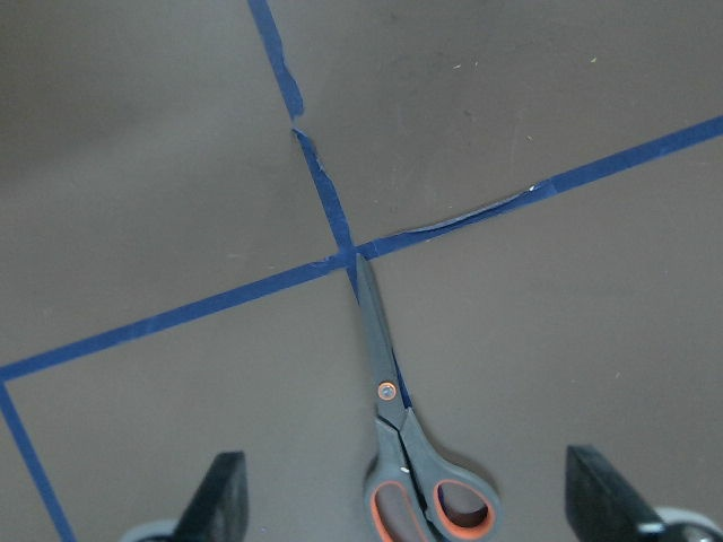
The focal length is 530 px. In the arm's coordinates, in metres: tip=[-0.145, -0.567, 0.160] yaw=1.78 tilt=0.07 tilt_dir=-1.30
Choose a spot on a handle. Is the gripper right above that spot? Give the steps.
Handle: pixel (441, 479)
Spot straight below the gripper: (402, 344)
Offset right in the image ≈ 0.022 m
Offset up in the image ≈ -0.079 m
Image right, in the arm's axes = (cos(yaw), sin(yaw)) = (cos(1.78), sin(1.78)) = (-0.208, 0.978)
Image up, in the arm's axes = (-sin(yaw), cos(yaw)) = (-0.978, -0.208)
Move = offset right * image right + offset up * image up = 0.022 * (-0.208, 0.978) + (-0.079) * (-0.978, -0.208) = (0.073, 0.038) m
Goal = tip + move = (-0.145, -0.567) + (0.073, 0.038) = (-0.072, -0.529) m
Length of the move = sqrt(0.073^2 + 0.038^2) = 0.082 m
Lined up (within 0.02 m)? 0.082 >= 0.02, so no
